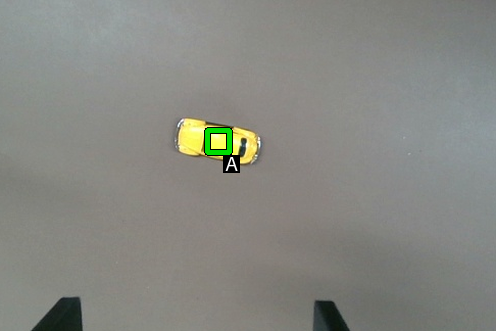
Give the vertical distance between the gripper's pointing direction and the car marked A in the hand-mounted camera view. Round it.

up: 5 cm

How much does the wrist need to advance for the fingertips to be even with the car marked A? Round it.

35 cm

